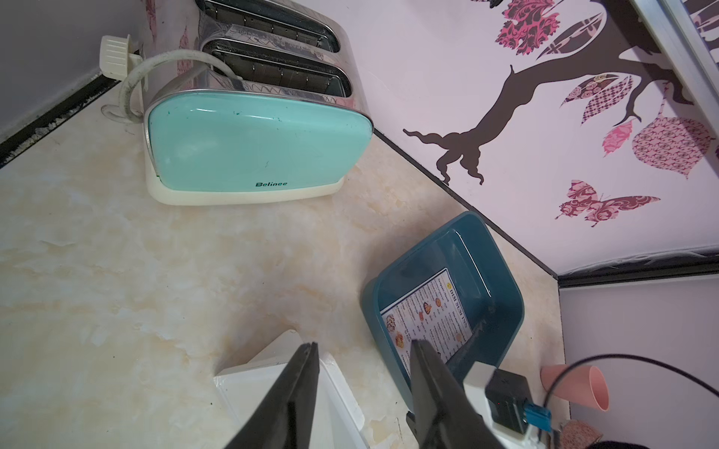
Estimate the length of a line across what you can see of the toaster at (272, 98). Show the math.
True size ≈ 21.8 cm
Edges: (141, 103), (364, 96)
Size in the image = √((364 − 141)² + (103 − 96)²) = 223 px
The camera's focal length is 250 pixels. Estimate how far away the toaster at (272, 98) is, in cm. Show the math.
Distance = focal length × true size ÷ size in the image = 250 × 21.8 ÷ 223 = 24.4 cm
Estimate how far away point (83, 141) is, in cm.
30.5
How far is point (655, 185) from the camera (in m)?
0.534
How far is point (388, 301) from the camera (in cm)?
45.3
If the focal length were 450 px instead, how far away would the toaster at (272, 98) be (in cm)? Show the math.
Distance = focal length × true size ÷ size in the image = 450 × 21.8 ÷ 223 = 44.0 cm
